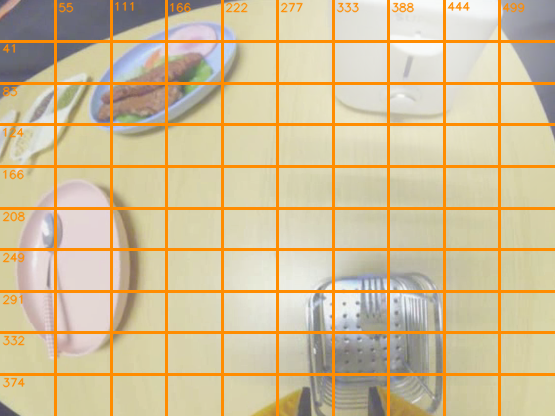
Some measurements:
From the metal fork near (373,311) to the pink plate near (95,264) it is 302 mm.
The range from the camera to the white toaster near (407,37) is 179 mm.
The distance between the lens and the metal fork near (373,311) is 238 mm.
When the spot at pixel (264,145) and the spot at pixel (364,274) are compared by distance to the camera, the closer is the spot at pixel (364,274).
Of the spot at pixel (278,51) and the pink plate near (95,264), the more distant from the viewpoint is the spot at pixel (278,51).
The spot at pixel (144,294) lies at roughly 297 mm from the camera.
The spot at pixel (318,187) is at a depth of 295 mm.
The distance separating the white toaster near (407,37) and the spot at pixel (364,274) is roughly 219 mm.
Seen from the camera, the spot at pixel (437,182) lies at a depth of 275 mm.
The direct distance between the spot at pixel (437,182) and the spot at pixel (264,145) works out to 176 mm.
